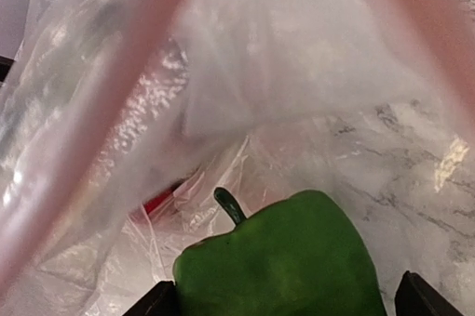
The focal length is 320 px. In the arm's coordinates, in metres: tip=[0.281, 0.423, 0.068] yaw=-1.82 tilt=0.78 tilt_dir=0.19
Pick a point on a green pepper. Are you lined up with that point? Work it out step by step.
Green pepper: at (279, 289)
Going straight down, the gripper lands at: (288, 296)
Gap right in the image ≈ 0.000 m
Gap up in the image ≈ 0.004 m
Image right, in the arm's axes = (cos(yaw), sin(yaw)) = (cos(-1.82), sin(-1.82)) = (-0.247, -0.969)
Image up, in the arm's axes = (-sin(yaw), cos(yaw)) = (0.969, -0.247)
Move = gap right × image right + gap up × image up = 0.000 × (-0.247, -0.969) + 0.004 × (0.969, -0.247) = (0.004, -0.001) m
Target = tip + move = (0.281, 0.423) + (0.004, -0.001) = (0.285, 0.422) m
Length of the move = √(0.004² + (-0.001)²) = 0.004 m
Lined up (within 0.02 m)? 0.004 < 0.02, so yes
